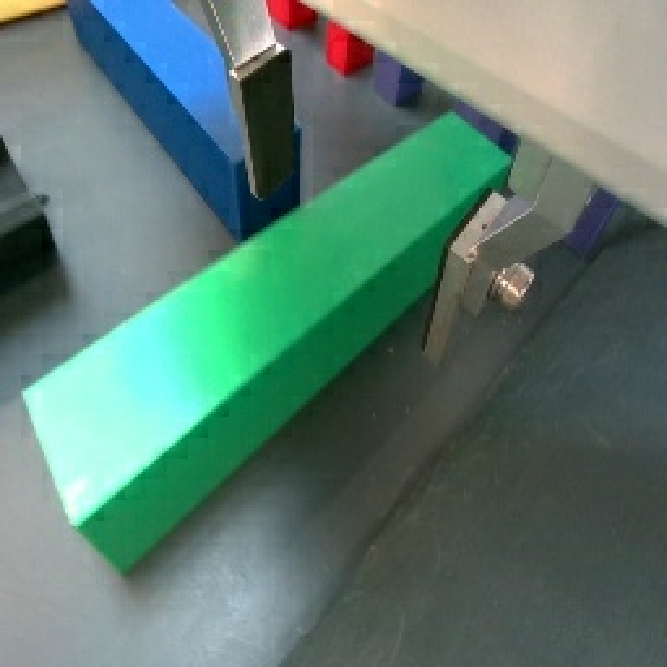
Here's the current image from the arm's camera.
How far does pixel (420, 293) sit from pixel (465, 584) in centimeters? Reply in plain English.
Estimated: 10.8 centimeters.

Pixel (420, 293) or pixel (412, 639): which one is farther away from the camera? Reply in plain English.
It would be pixel (420, 293).

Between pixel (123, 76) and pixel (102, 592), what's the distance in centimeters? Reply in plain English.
Somewhere around 21.1 centimeters.

